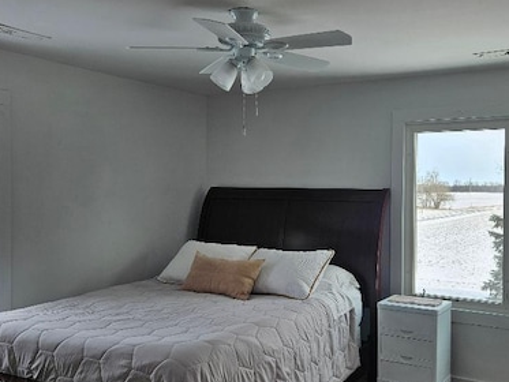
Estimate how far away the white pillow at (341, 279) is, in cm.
434.4
